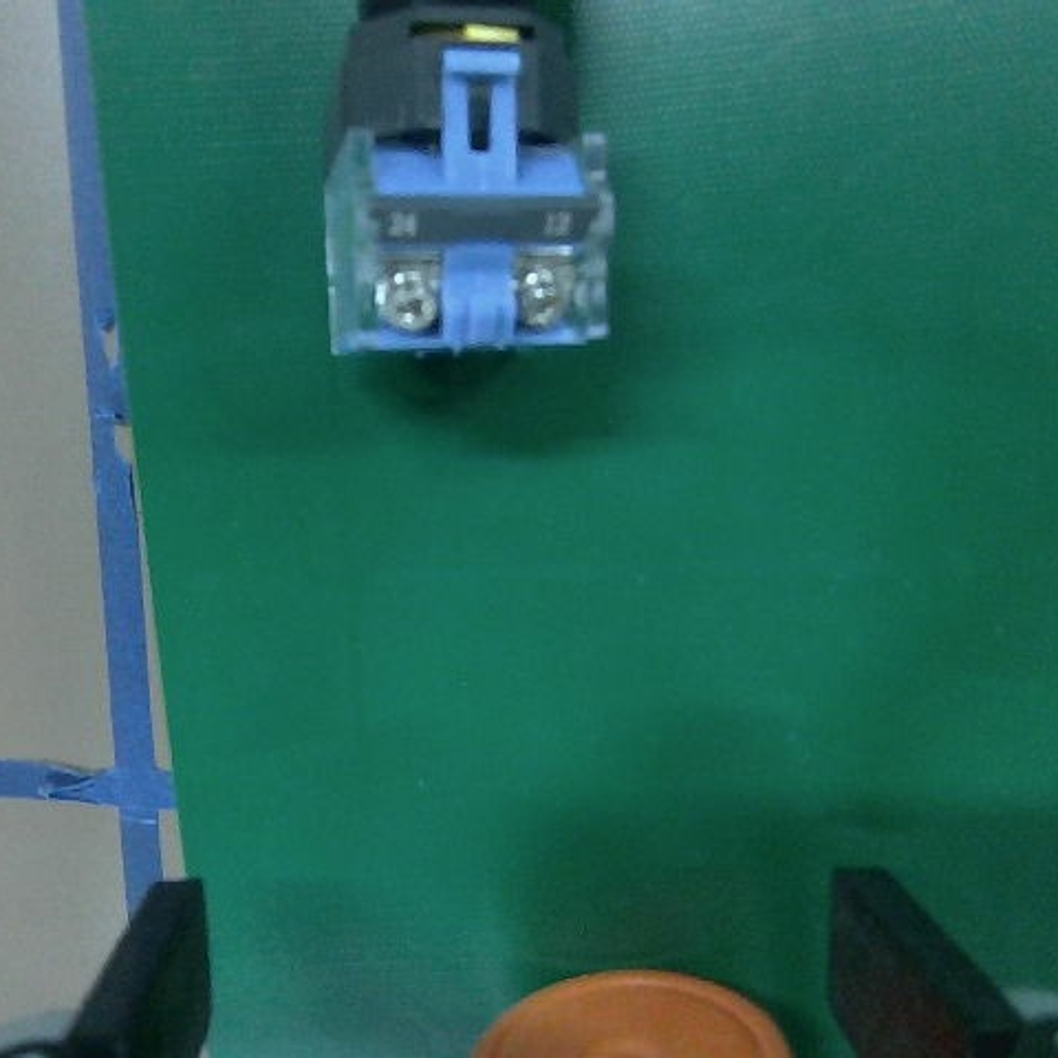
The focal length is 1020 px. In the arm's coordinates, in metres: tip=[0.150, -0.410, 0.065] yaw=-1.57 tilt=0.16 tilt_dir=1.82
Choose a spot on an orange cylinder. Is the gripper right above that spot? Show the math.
Orange cylinder: pixel (618, 1019)
Where the gripper would land: (516, 891)
Offset right in the image ~ 0.017 m
Offset up in the image ~ -0.019 m
Image right, in the arm's axes = (cos(yaw), sin(yaw)) = (cos(-1.57), sin(-1.57)) = (0.001, -1.000)
Image up, in the arm's axes = (-sin(yaw), cos(yaw)) = (1.000, 0.001)
Move = offset right * image right + offset up * image up = 0.017 * (0.001, -1.000) + (-0.019) * (1.000, 0.001) = (-0.019, -0.017) m
Goal = tip + move = (0.150, -0.410) + (-0.019, -0.017) = (0.131, -0.427) m
Distance to move = sqrt((-0.019)**2 + (-0.017)**2) = 0.025 m
Lined up (within 0.02 m)? 0.025 >= 0.02, so no
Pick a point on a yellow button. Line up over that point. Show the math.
Yellow button: pixel (468, 212)
Where the gripper would land: (516, 891)
Offset right in the image ~ -0.003 m
Offset up in the image ~ 0.103 m
Image right, in the arm's axes = (cos(yaw), sin(yaw)) = (cos(-1.57), sin(-1.57)) = (0.001, -1.000)
Image up, in the arm's axes = (-sin(yaw), cos(yaw)) = (1.000, 0.001)
Move = offset right * image right + offset up * image up = -0.003 * (0.001, -1.000) + 0.103 * (1.000, 0.001) = (0.103, 0.003) m
Goal = tip + move = (0.150, -0.410) + (0.103, 0.003) = (0.253, -0.407) m
Distance to move = sqrt(0.103**2 + 0.003**2) = 0.103 m
Lined up to begin with (within 0.02 m)? 0.103 >= 0.02, so no
